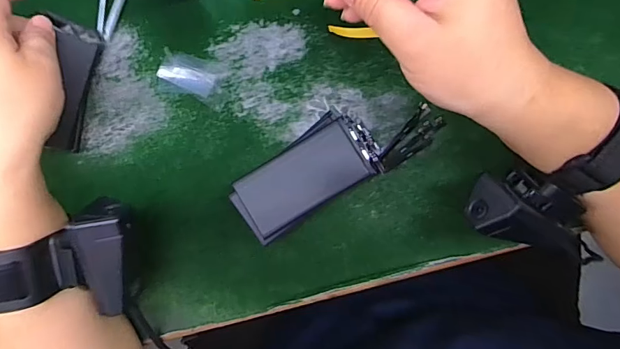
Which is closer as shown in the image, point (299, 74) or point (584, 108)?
point (584, 108)

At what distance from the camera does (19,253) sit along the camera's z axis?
0.234m

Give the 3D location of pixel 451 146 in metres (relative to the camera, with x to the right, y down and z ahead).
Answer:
(0.102, -0.020, 0.308)

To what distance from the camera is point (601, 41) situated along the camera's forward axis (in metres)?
0.301

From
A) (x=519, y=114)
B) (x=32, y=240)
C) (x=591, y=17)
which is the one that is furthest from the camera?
(x=591, y=17)

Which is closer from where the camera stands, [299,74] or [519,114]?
[519,114]

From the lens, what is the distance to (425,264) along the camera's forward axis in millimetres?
306

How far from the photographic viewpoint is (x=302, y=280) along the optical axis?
0.310m

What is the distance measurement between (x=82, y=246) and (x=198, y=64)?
0.502ft

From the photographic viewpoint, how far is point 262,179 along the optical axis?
283mm

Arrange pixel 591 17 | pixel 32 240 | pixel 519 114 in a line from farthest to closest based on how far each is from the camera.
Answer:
pixel 591 17, pixel 32 240, pixel 519 114

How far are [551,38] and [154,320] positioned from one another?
355 millimetres

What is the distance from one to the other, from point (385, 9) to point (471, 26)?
0.040 meters

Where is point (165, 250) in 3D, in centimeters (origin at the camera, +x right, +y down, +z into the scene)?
(-10.8, 5.7, 31.7)

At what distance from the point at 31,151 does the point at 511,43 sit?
9.99 inches

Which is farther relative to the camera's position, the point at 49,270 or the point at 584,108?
the point at 49,270

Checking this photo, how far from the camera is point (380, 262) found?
0.308 metres

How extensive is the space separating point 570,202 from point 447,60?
0.114 m

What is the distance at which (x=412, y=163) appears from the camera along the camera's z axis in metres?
0.310

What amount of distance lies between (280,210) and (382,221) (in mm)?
79

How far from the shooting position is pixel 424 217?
30.8 centimetres

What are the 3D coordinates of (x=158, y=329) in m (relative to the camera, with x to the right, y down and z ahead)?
(-0.113, 0.115, 0.316)

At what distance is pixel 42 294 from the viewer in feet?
0.804
